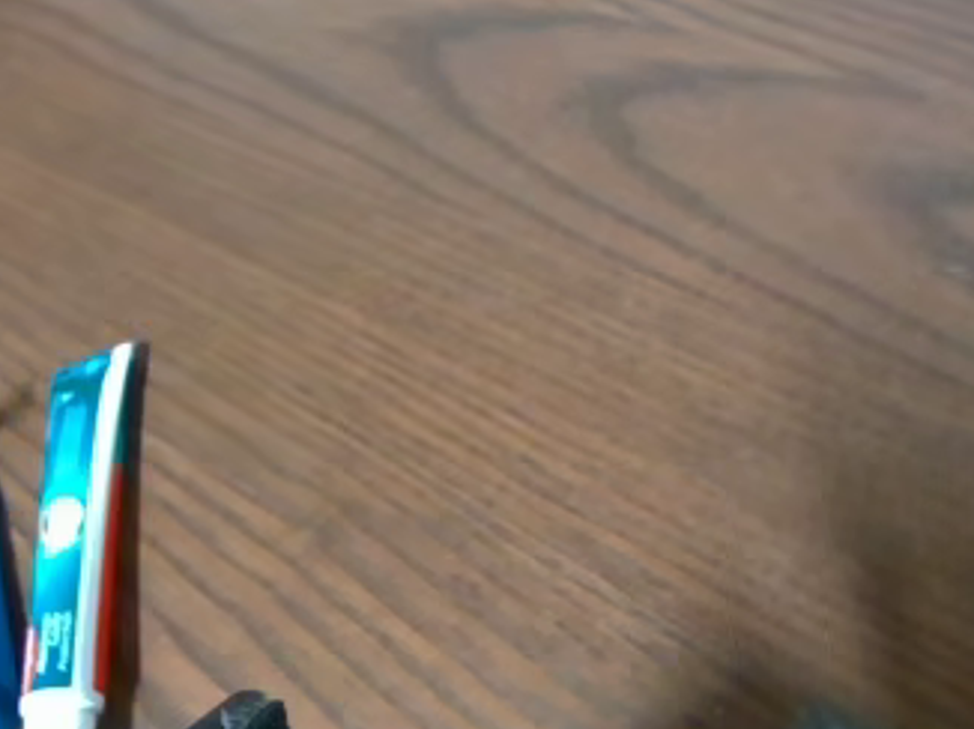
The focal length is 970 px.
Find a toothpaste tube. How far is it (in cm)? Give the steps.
Pixel: (73, 602)
Endpoints: (33, 562), (113, 568)
Apparent span = sqrt((113 - 33)**2 + (568 - 562)**2) = 80 px
Real span ~ 2.4 cm
Distance from the camera = focal length * real span / apparent span = 970 * 2.4 / 80 = 29.1 cm
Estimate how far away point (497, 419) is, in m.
0.297
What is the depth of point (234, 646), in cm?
28.5
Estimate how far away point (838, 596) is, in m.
0.252
